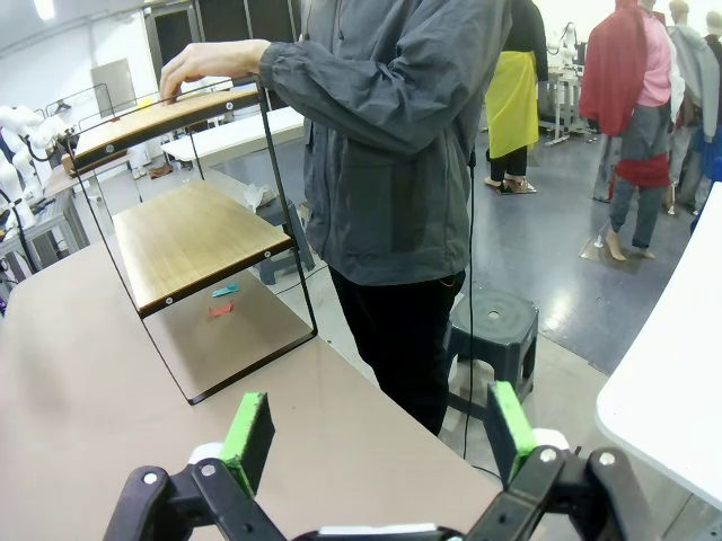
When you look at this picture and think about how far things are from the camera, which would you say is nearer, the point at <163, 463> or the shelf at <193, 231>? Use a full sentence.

The nearer to the camera, of the point at <163, 463> and the shelf at <193, 231>, is the point at <163, 463>.

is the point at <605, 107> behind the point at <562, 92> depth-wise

No.

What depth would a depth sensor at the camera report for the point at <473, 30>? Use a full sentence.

The point at <473, 30> appears at a camera distance of 16.2 inches.

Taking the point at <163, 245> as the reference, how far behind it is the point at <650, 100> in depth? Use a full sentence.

The additional distance from the camera to the point at <650, 100>, beyond the point at <163, 245>, is 37.7 inches.

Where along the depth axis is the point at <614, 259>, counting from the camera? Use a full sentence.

The picture puts the point at <614, 259> at a depth of 80.9 inches.

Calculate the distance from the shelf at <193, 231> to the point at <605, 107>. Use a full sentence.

Measured point to point, the shelf at <193, 231> and the point at <605, 107> are 80.8 inches apart.

